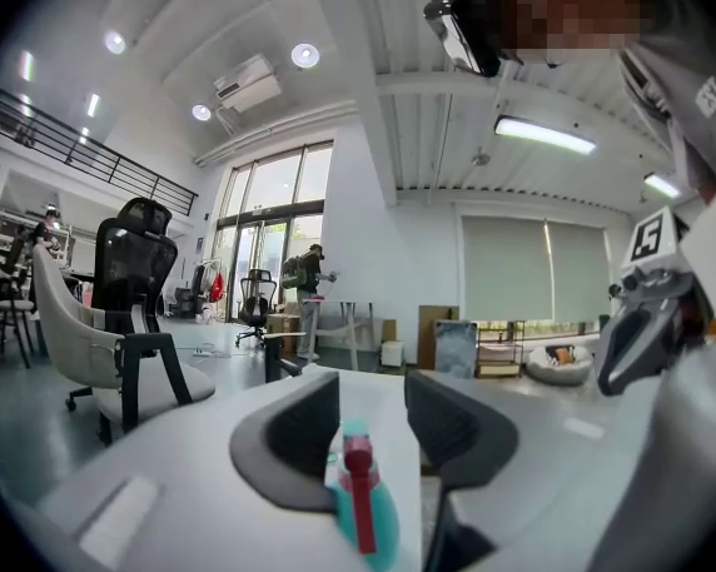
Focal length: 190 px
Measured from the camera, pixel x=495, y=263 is 2.70 metres away.
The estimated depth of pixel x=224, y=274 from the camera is 4.11 metres.
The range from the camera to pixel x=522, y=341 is 2.33 metres.
